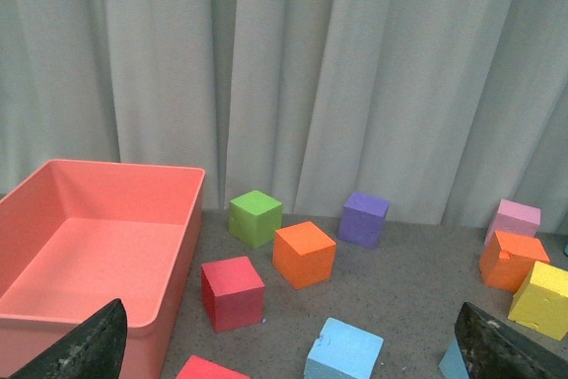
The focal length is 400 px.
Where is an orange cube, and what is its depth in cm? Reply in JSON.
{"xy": [304, 256], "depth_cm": 50.7}
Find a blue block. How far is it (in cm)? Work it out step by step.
Pixel: (345, 350)
Opposite edges: (308, 355), (369, 378)
Size in pixels = √((369 − 308)² + (378 − 355)²) = 65 px
Real size ≈ 5.7 cm
Depth = focal length × real size ÷ size in pixels = 400 × 5.7 ÷ 65 = 35.1 cm
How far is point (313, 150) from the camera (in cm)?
63.6
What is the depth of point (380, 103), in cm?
61.0
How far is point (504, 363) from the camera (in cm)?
8.2
